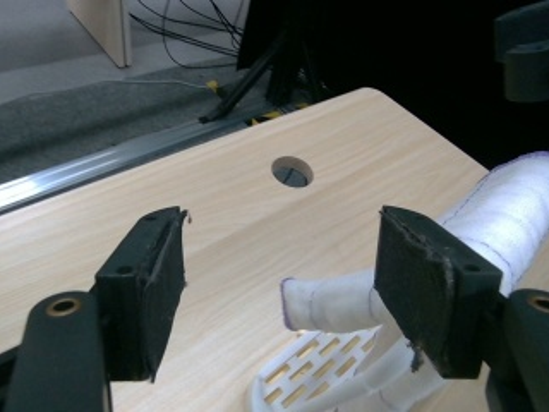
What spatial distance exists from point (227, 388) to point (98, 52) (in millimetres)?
1645

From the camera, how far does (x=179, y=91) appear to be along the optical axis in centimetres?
147.9

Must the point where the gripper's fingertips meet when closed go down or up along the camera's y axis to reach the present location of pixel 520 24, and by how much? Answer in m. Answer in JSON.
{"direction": "up", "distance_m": 0.103}

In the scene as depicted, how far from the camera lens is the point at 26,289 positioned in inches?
10.80

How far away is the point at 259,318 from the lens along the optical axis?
0.31m

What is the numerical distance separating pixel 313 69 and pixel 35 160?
1.00 meters

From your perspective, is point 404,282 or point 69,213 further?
point 69,213

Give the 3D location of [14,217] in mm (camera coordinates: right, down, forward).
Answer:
(-226, 10, 309)

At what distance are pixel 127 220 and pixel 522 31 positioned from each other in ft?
1.03

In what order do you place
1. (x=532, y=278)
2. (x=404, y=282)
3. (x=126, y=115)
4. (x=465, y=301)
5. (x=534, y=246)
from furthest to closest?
(x=126, y=115) > (x=532, y=278) > (x=534, y=246) > (x=404, y=282) > (x=465, y=301)

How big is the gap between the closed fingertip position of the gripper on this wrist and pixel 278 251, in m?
0.24

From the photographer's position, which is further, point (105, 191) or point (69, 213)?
point (105, 191)

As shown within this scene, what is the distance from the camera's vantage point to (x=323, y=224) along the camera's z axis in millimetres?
388

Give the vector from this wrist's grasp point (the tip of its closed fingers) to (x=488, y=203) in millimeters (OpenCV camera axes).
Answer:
(83, -9, 41)

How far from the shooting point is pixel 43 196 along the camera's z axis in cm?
103.7

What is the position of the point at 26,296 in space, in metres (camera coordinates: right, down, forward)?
(-0.189, 0.069, 0.271)

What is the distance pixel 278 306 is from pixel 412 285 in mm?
241

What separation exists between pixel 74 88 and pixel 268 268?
4.441ft

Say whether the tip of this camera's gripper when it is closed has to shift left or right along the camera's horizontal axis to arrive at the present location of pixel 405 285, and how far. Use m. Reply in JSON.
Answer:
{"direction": "right", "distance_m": 0.029}

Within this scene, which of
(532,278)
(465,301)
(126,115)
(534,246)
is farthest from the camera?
(126,115)

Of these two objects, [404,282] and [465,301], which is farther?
[404,282]

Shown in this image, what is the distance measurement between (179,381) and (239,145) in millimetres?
264

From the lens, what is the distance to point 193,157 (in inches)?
15.94

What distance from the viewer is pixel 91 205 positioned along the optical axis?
1.100ft

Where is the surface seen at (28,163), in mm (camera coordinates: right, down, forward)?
(-758, -130, 1095)

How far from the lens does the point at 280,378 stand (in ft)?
0.88

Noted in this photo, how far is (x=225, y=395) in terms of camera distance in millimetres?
264
